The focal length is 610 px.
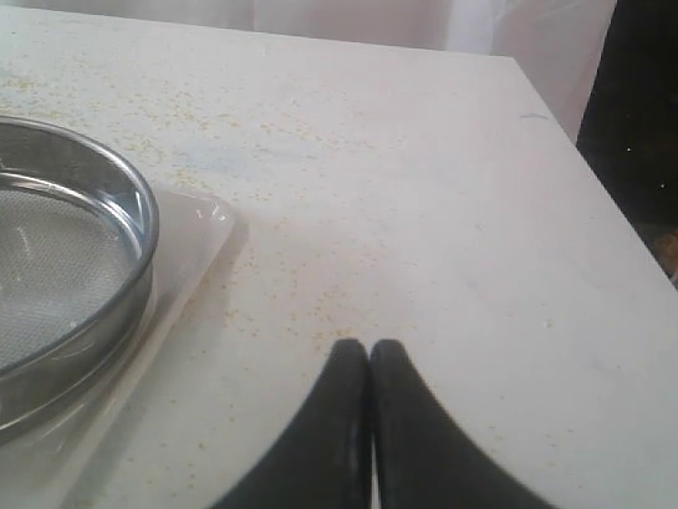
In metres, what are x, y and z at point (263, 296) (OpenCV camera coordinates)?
(-0.044, 0.024, 0.356)

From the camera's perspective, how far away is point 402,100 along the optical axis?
0.59 meters

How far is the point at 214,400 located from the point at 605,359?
0.704 ft

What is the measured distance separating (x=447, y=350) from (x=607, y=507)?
104 mm

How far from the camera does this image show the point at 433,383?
31.9 centimetres

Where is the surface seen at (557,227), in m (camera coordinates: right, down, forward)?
(0.161, -0.020, 0.446)

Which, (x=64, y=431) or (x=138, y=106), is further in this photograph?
(x=138, y=106)

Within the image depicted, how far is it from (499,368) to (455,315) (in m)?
0.04

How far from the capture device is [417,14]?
29.44 inches

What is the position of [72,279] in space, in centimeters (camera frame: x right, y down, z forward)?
(-14.7, 1.3, 34.6)

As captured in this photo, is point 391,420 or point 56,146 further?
point 56,146

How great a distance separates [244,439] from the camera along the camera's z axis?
28.3cm

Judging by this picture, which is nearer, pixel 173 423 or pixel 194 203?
pixel 173 423

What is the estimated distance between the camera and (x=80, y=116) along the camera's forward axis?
1.613ft

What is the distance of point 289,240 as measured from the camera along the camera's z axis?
1.305 feet

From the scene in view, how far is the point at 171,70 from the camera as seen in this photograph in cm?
58.1

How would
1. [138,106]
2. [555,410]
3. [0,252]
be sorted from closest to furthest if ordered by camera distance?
[555,410] < [0,252] < [138,106]

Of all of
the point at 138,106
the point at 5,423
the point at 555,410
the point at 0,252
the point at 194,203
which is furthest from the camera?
the point at 138,106

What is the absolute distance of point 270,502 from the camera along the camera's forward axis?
0.228ft

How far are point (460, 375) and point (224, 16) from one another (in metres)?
0.57

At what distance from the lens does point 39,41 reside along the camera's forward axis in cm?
59.3

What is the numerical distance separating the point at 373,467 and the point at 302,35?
71.8 centimetres

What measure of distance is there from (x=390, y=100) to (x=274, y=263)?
0.900 ft
